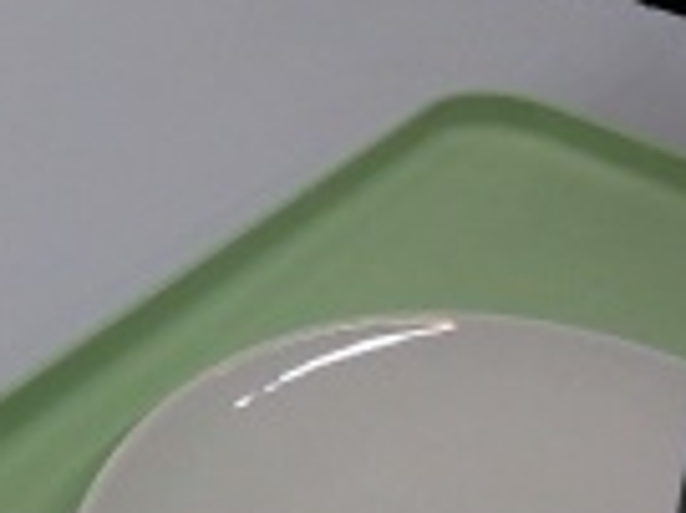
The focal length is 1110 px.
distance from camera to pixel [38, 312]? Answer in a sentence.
It's about 290 millimetres away.

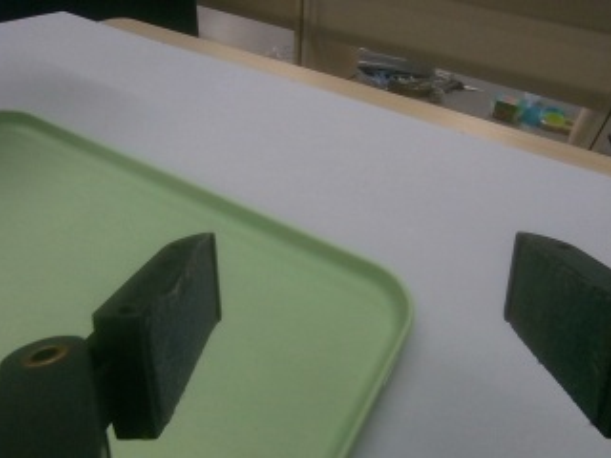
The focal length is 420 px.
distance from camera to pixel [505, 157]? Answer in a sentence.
It's about 365 millimetres away.

